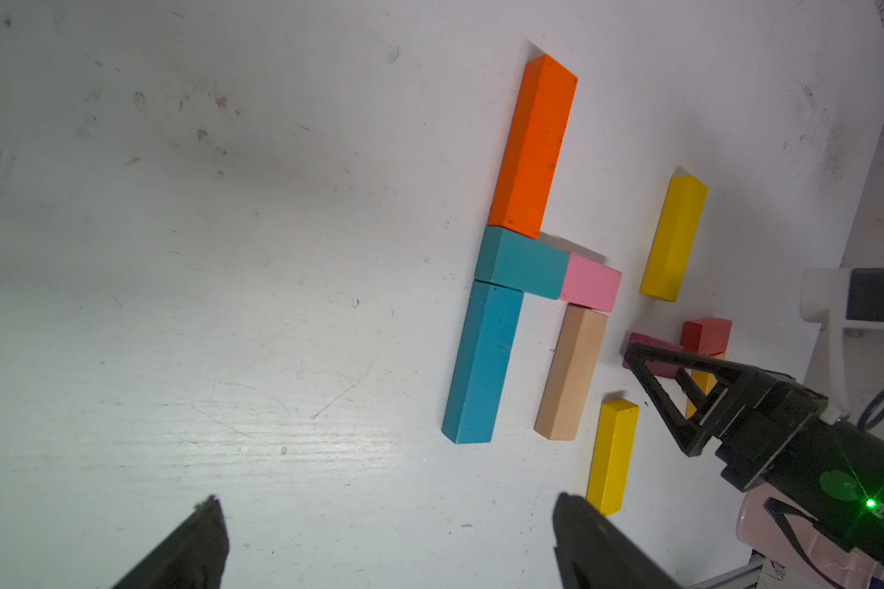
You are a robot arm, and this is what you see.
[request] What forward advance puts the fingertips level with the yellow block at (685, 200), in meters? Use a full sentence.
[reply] Only counting the approach direction, the yellow block at (685, 200) is forward of the fingertip plane by 0.231 m.
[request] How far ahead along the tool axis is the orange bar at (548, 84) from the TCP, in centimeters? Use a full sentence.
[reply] Projected onto the approach axis, the distance from the fingertips to the orange bar at (548, 84) comes to 17.0 cm.
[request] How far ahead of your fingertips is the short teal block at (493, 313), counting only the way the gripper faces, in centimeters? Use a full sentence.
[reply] The along-axis distance from the fingertips to the short teal block at (493, 313) works out to 12.7 cm.
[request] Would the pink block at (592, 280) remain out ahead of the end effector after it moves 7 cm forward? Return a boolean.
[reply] true
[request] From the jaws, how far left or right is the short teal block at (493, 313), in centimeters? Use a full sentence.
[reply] The side-to-side move that centers the gripper on the short teal block at (493, 313) is 5.5 cm right.
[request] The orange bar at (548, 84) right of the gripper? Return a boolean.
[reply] true
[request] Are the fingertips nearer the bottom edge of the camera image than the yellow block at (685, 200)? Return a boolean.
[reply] True.
